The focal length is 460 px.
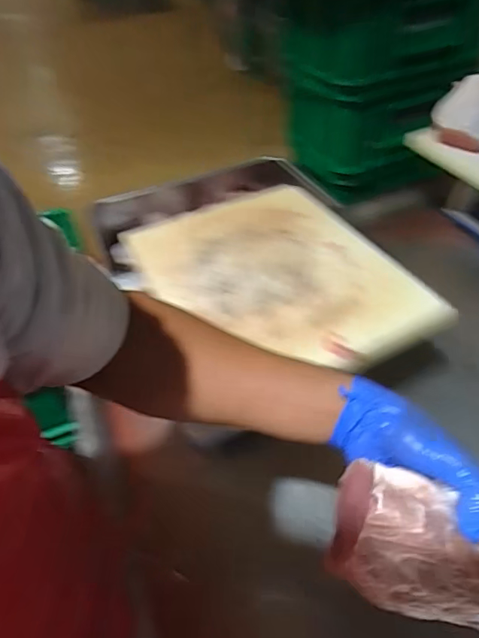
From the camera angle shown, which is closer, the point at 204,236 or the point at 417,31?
the point at 204,236

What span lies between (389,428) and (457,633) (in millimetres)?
311

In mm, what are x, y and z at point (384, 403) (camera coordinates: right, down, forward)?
(105, 60, 327)

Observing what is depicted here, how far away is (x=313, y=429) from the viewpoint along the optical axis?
0.349 meters

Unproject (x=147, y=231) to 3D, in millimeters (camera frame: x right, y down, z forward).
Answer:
(-142, -137, 719)

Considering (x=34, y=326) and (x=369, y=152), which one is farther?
(x=369, y=152)

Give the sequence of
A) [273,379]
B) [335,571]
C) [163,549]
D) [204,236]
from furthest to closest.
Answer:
1. [204,236]
2. [163,549]
3. [273,379]
4. [335,571]

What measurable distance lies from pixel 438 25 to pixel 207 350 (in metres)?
1.289

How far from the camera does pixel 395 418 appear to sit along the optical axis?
0.323m

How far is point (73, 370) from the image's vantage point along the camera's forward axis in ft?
1.069

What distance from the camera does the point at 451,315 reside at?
523 mm

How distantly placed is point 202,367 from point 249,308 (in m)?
0.224

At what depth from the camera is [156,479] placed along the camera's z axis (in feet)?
2.013

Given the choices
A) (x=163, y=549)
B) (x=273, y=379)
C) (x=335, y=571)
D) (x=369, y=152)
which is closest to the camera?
(x=335, y=571)

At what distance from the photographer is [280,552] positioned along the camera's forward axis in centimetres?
55.5

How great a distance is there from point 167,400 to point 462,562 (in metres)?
0.230

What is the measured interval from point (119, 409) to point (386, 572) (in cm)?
47.2

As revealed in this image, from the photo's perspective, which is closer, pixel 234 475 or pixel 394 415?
pixel 394 415

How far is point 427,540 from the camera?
264 millimetres

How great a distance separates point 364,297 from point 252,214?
0.890ft

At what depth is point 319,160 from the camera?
4.960 ft

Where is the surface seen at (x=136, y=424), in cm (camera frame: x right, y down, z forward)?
(-13.9, 14.2, 66.3)

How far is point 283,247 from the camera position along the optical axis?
0.665 metres
